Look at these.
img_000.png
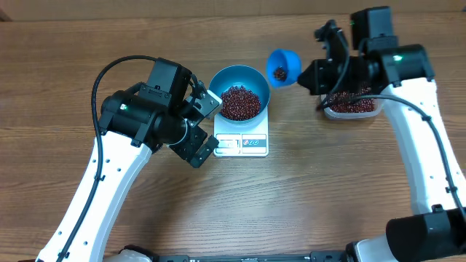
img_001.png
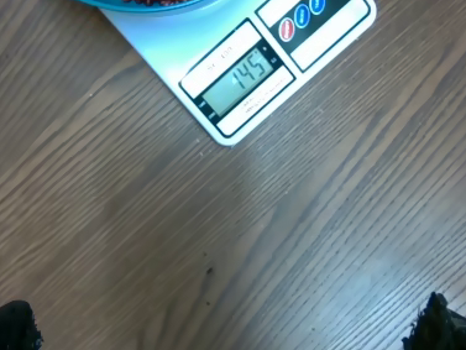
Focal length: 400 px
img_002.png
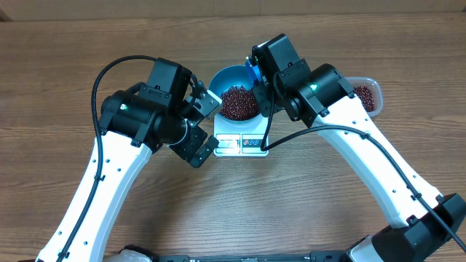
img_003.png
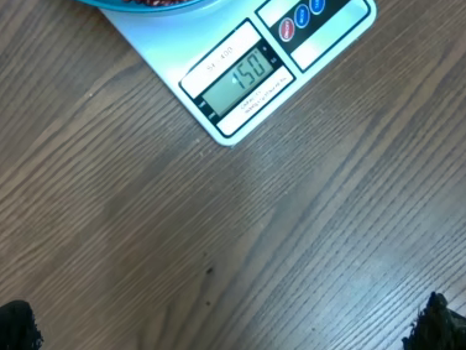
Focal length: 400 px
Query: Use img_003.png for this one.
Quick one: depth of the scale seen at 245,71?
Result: ~29.2 cm
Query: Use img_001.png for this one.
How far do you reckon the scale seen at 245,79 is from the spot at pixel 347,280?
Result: ~18.0 cm
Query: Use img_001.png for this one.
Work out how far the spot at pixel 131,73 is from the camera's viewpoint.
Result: ~30.5 cm
